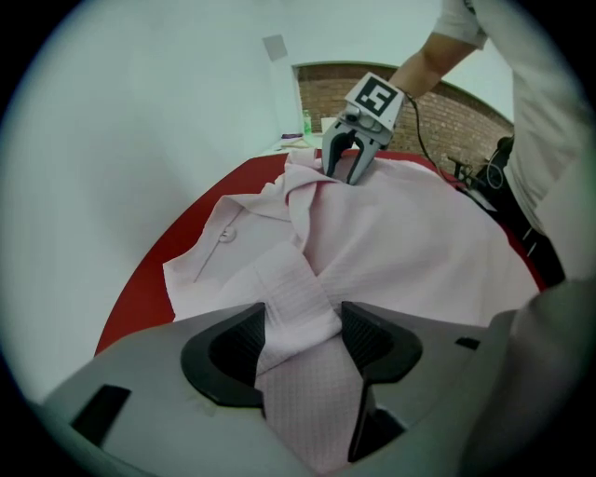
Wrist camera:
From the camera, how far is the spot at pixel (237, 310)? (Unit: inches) The spot at pixel (237, 310) sits about 2.8 in away.
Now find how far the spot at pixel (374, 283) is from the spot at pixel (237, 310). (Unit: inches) Best guess: 4.4 in.
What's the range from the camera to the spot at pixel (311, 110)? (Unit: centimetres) Somewhere near 109.3 cm.
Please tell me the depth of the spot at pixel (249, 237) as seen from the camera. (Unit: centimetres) Roughly 19.3 cm.
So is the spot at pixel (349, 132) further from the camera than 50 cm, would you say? No.
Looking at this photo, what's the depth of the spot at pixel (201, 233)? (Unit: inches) Somewhere near 8.8 in.
